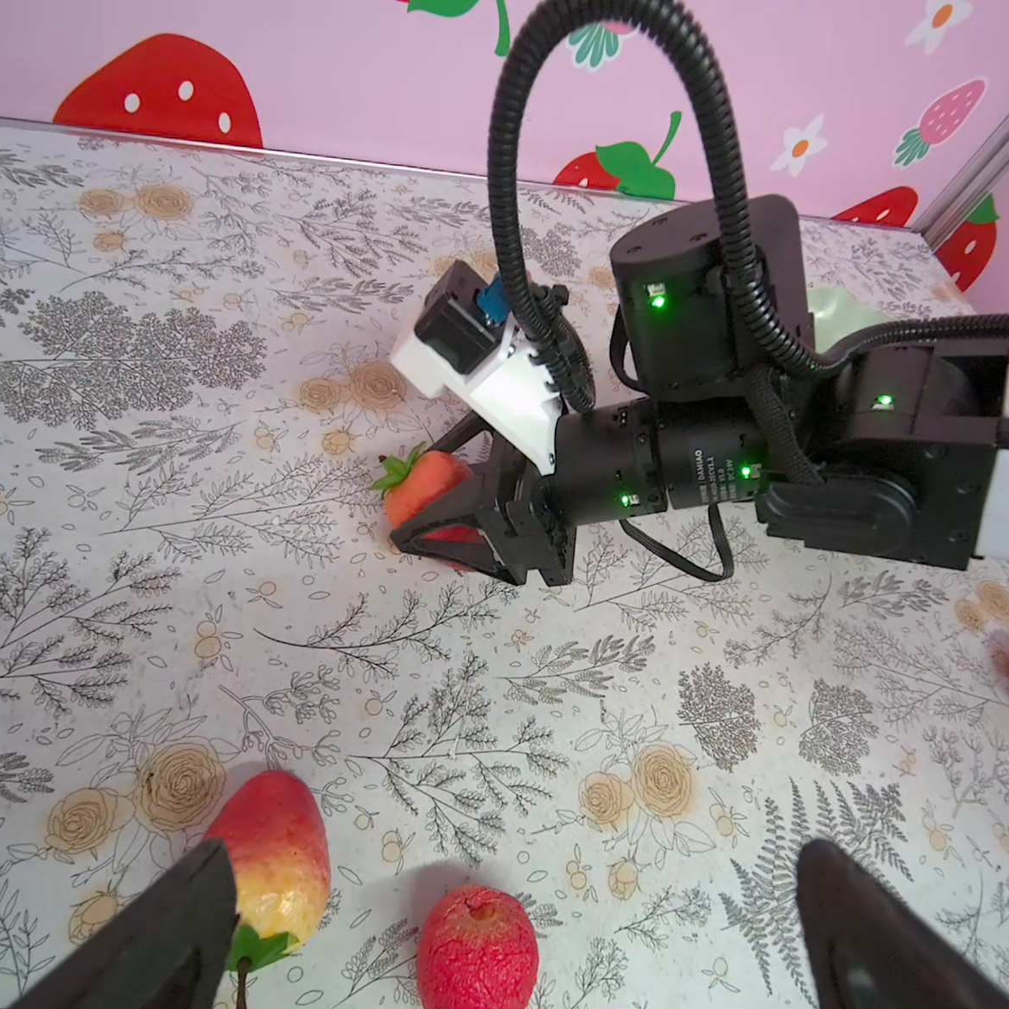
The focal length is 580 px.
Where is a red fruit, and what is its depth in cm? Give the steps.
Location: (478, 946)
Endpoints: (417, 957), (538, 957)
Size in pixels = 538 - 417 = 121 px
Actual size ≈ 5.1 cm
Depth = focal length · actual size / size in pixels = 580 · 5.1 / 121 = 24.4 cm
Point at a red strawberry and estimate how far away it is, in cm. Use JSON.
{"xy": [169, 91], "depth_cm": 46.4}
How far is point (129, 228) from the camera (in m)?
0.418
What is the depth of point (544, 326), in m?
0.234
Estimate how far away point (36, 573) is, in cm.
30.4
